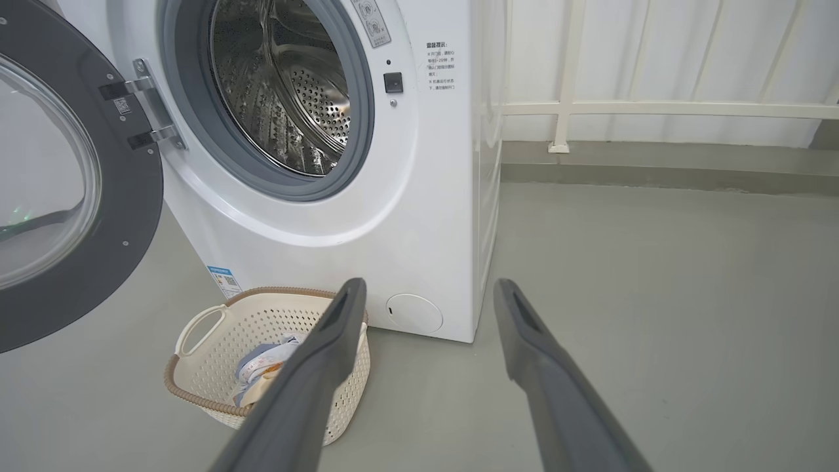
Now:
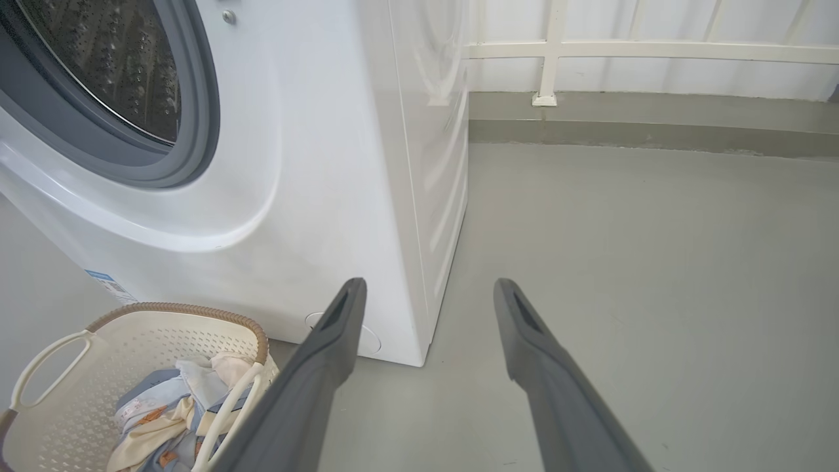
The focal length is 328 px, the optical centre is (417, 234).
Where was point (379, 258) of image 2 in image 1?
[456, 247]
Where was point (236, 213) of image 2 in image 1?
[357, 219]
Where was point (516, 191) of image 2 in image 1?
[538, 219]
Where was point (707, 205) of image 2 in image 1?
[698, 232]
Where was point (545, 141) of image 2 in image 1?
[561, 181]
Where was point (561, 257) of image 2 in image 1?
[577, 270]
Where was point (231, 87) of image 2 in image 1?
[381, 140]
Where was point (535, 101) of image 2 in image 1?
[550, 149]
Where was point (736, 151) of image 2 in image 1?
[725, 190]
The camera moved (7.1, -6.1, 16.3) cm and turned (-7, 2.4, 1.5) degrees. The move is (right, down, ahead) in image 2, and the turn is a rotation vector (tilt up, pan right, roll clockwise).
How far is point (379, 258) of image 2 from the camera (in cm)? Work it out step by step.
In image 1: (456, 247)
Lens distortion: small
Corrected for the turn = (456, 247) rotated by (7, -2.4, -1.5) degrees = (442, 206)
Disparity in x = 442 - 379 = 63 px
Pixels from centre = 442 - 417 = 25 px
Depth = (focal length · move right - pixels from centre · move ahead) / disparity = (328 · 7.1 - 25 · 16.3) / 63 = (2328.8 - 407.5) / 63 = 1921.3 / 63 = 30.5 cm
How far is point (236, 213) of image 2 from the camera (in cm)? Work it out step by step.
In image 1: (357, 219)
Lens distortion: small
Corrected for the turn = (357, 219) rotated by (7, -2.4, -1.5) degrees = (341, 180)
Disparity in x = 341 - 236 = 105 px
Pixels from centre = 341 - 417 = -76 px
Depth = (focal length · move right - pixels from centre · move ahead) / disparity = (328 · 7.1 - (-76) · 16.3) / 105 = (2328.8 - (-1238.8)) / 105 = 3567.6 / 105 = 34.0 cm
